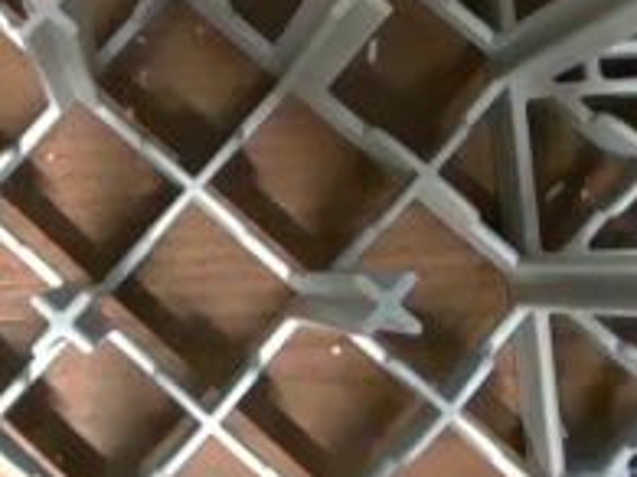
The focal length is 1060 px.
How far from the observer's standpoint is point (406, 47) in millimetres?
264

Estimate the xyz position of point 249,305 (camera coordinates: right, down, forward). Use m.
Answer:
(-0.017, 0.016, 0.258)

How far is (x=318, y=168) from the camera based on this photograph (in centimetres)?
26.1

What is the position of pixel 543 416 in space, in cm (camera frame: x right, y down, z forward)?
(4.8, 3.9, 25.7)

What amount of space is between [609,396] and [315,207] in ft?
0.262

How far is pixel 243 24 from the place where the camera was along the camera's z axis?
9.81 inches

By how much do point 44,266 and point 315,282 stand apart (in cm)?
6.4

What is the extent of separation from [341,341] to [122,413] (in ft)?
0.178

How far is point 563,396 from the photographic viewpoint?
0.268m

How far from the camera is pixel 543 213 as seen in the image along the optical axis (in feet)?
0.879

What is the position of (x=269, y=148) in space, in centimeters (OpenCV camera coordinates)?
(-1.2, -2.2, 25.9)

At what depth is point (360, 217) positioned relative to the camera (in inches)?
10.34

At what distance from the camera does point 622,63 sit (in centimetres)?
26.6

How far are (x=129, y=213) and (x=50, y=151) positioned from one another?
0.025m

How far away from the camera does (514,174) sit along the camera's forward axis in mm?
260

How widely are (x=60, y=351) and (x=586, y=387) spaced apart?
123mm

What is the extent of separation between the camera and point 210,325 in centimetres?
25.7
